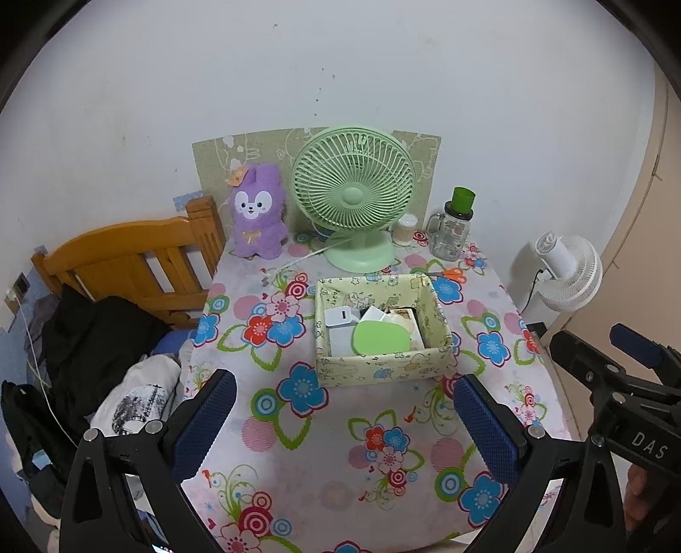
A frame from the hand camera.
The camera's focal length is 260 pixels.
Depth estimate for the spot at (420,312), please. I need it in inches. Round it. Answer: 18 in
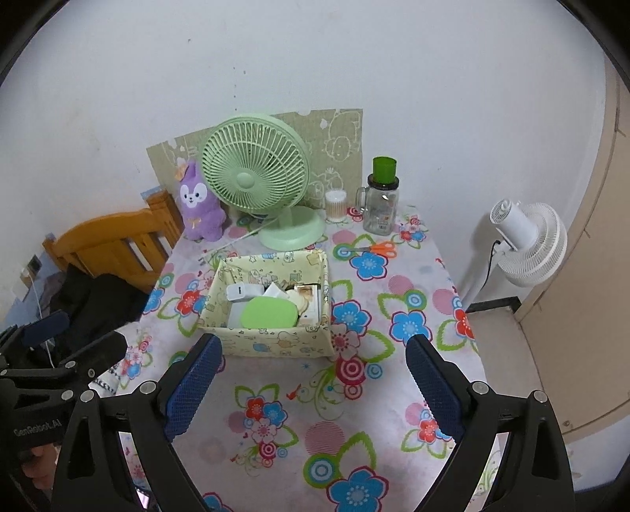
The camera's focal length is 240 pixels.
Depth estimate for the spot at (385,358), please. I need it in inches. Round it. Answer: 15 in
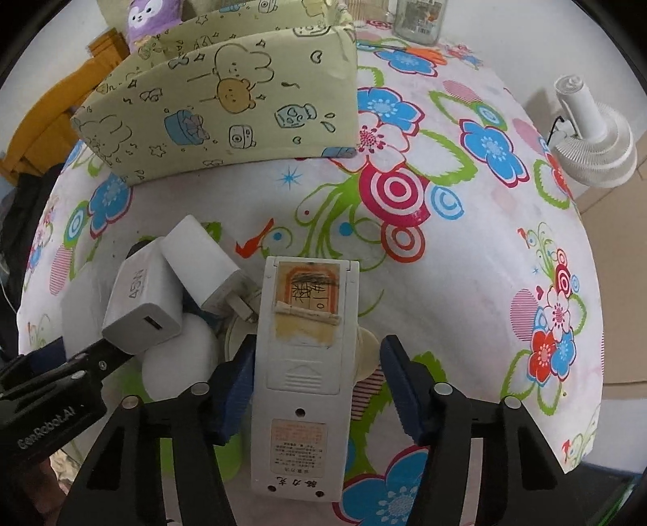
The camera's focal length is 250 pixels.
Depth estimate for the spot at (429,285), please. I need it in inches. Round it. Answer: 5 in
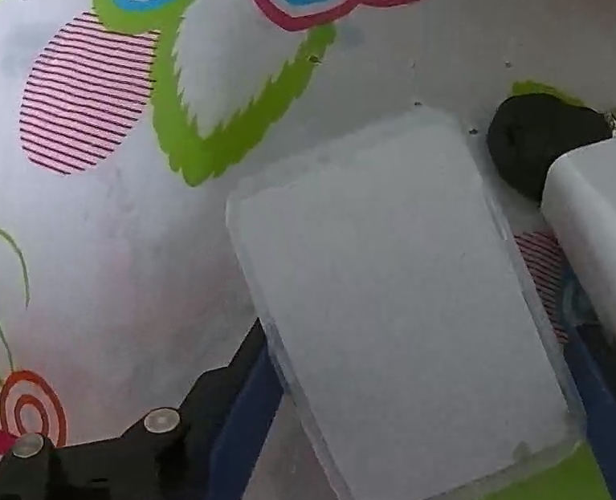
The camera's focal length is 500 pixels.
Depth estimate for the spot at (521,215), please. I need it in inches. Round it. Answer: 5 in
